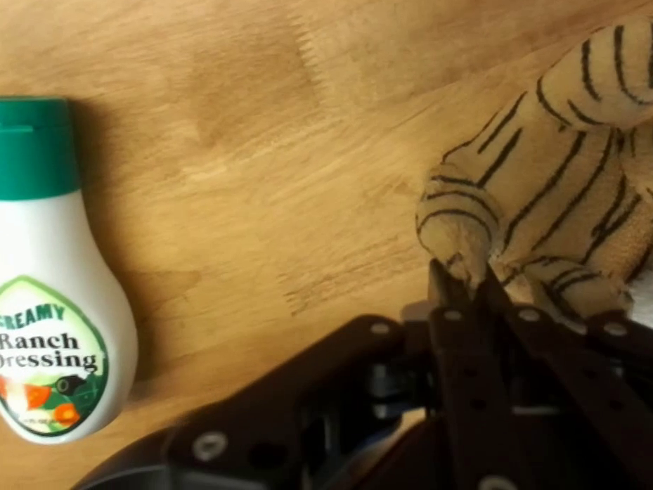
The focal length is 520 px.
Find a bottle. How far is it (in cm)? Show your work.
Pixel: (55, 322)
Endpoints: (41, 97), (61, 442)
Size in pixels = sqrt((61 - 41)^2 + (442 - 97)^2) = 346 px
True size: about 14.7 cm
Distance from the camera = focal length * true size / size in pixels = 520 * 14.7 / 346 = 22.1 cm
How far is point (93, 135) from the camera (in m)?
0.227
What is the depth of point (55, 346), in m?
0.216
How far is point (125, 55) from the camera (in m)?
0.215
